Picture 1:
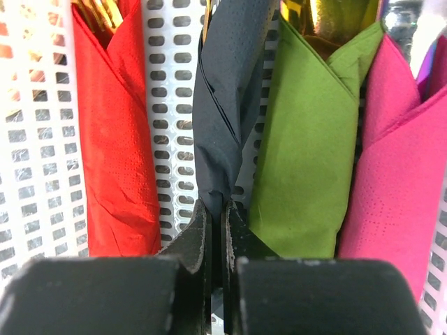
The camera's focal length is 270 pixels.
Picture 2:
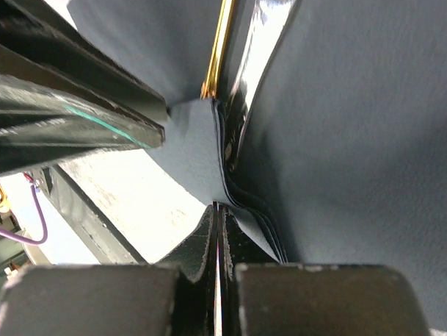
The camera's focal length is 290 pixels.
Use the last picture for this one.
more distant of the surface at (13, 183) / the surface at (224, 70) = surface at (13, 183)
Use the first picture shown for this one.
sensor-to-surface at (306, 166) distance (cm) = 12
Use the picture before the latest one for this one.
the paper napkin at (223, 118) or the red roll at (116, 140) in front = paper napkin
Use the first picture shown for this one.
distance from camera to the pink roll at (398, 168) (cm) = 11
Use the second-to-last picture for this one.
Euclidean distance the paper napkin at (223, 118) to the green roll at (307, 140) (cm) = 4
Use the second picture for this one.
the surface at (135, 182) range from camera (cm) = 24
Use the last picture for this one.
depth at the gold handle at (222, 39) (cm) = 12
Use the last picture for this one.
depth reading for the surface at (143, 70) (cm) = 17
